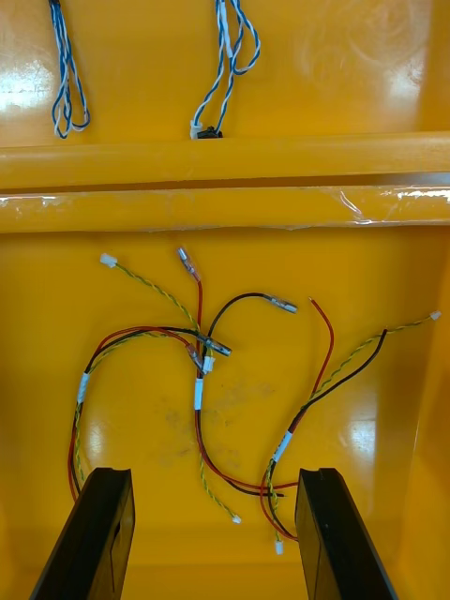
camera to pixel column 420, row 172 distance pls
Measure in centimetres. Approximately 14.4 centimetres.
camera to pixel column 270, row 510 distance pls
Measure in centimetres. Approximately 27.4 centimetres.
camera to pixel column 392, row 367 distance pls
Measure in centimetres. Approximately 24.1 centimetres.
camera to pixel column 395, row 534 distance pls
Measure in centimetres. Approximately 28.4 centimetres.
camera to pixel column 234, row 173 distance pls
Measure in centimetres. Approximately 14.3 centimetres.
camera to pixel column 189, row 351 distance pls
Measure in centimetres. Approximately 22.4 centimetres.
